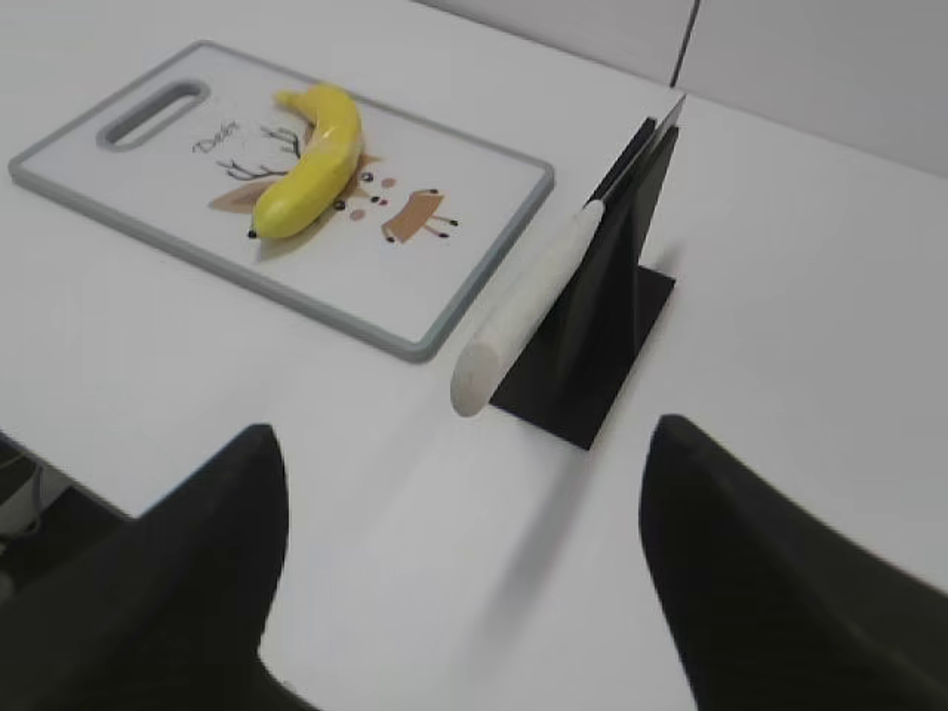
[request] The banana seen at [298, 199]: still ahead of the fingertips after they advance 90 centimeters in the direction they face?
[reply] No.
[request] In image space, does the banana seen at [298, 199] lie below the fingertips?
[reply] No.
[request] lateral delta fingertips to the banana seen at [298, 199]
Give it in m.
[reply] Left 0.111 meters.
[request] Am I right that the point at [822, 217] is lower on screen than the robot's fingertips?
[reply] No.
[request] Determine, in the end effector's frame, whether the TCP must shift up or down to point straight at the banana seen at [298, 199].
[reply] Down.
